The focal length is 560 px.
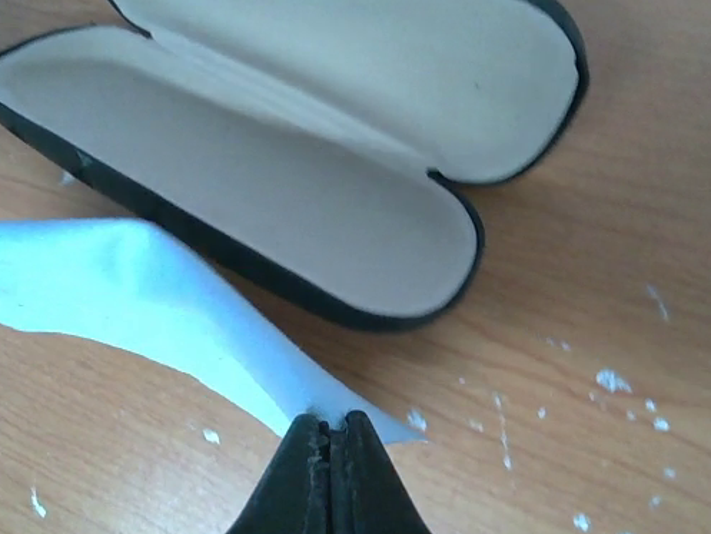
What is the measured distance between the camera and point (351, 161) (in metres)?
0.169

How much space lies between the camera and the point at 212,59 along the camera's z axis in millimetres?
184

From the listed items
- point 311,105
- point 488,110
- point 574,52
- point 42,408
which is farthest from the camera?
point 42,408

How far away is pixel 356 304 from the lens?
0.128 m

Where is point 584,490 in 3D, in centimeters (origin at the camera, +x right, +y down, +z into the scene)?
(6.4, 6.3, 16.3)

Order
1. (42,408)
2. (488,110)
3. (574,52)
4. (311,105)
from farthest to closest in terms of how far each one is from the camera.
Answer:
(42,408) → (311,105) → (488,110) → (574,52)

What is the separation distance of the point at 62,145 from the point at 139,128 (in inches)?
0.88

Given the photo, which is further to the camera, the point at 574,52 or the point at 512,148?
the point at 512,148

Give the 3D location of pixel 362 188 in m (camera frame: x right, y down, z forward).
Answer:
(0.002, -0.023, 0.164)

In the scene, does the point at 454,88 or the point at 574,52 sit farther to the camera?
the point at 454,88

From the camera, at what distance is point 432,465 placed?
0.562 ft

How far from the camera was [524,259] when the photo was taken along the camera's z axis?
16.9cm

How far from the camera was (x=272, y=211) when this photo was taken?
14.7 centimetres

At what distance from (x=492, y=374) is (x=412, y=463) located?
36 millimetres

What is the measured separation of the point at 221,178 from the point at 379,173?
0.047m

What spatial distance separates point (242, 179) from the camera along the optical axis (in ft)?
0.506

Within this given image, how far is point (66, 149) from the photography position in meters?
0.146

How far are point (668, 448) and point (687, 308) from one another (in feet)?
0.127

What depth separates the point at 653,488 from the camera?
0.160 m

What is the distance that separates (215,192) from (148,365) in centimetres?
7.8

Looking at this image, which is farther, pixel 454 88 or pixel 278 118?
pixel 278 118

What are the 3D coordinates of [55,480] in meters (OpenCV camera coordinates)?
(-0.107, 0.076, 0.194)

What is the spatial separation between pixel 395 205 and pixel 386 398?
6.0 centimetres
